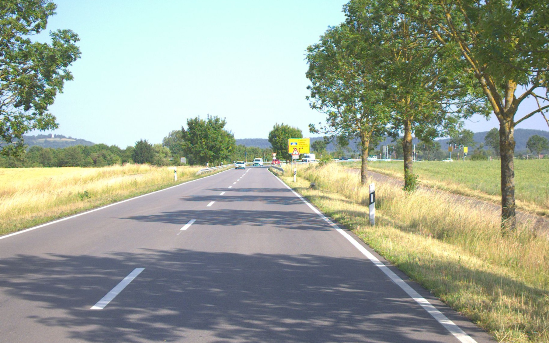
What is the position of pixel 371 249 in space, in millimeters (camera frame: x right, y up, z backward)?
(1638, -1310, -17656)

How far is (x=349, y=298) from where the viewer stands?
11522mm

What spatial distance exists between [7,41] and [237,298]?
20.6 m

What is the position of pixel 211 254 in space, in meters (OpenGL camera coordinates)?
(-1.01, -1.32, -16.62)

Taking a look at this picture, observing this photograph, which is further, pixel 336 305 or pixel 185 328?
pixel 336 305

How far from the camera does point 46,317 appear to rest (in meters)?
10.1

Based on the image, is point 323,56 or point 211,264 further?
point 323,56

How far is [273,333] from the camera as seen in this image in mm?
9154

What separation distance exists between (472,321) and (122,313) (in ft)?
11.2

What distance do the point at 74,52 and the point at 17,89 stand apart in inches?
75.1

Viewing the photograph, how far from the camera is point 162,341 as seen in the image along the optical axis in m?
8.77

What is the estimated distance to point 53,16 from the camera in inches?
1114

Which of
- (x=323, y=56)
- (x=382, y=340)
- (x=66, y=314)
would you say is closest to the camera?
(x=382, y=340)

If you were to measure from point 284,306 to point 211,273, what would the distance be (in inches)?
130

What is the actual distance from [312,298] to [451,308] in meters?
1.56

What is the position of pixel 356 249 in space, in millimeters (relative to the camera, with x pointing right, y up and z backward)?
(1406, -1315, -17773)

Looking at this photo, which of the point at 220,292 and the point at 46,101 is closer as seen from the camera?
the point at 220,292

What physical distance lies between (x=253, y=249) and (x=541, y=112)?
778 cm

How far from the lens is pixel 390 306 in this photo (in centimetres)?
1093

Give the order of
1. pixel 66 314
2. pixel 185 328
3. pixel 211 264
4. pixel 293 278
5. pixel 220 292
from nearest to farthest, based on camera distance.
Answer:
1. pixel 185 328
2. pixel 66 314
3. pixel 220 292
4. pixel 293 278
5. pixel 211 264

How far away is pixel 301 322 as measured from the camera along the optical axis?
9.76 metres

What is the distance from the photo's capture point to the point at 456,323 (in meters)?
9.81

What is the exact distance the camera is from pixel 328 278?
13.5 metres
